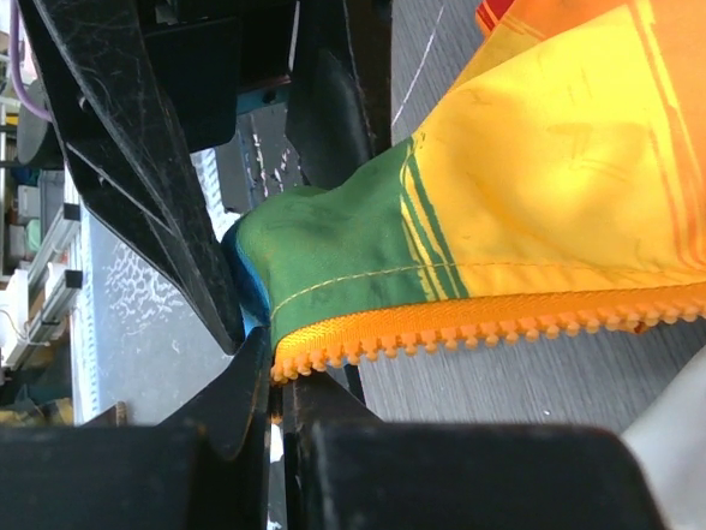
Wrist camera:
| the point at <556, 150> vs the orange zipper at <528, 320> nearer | The orange zipper at <528, 320>. |
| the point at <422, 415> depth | 28.6 centimeters. |
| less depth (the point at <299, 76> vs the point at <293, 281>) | The point at <293, 281>. |
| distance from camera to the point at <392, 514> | 3.1 centimeters. |
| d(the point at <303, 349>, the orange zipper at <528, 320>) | 4.4 centimeters. |
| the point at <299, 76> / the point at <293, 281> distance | 8.7 centimeters. |
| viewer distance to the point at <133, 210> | 16.1 centimeters. |
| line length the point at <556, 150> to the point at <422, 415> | 19.4 centimeters. |
